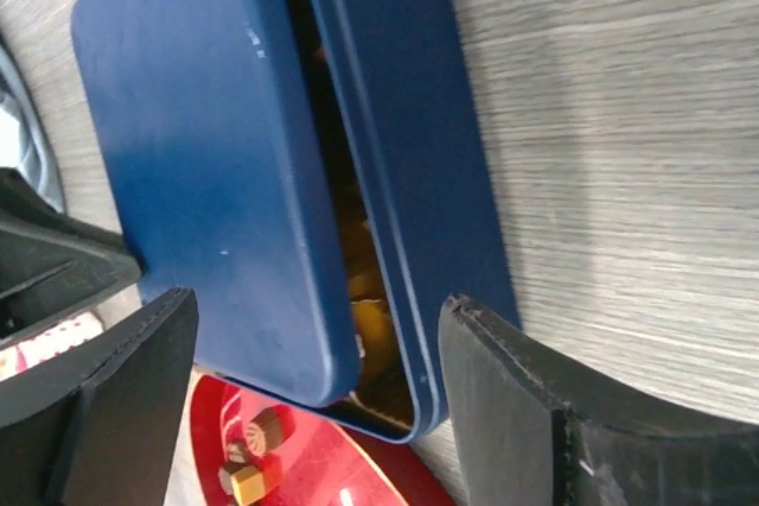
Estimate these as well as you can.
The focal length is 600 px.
As the camera sees it, are both 'the gripper isn't left of the blue lid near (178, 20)' and 'the blue lid isn't right of the gripper' true?
yes
Would at least one of these be false in the camera view: 'the blue lid is left of the gripper', 'the gripper is right of the blue lid'?
no
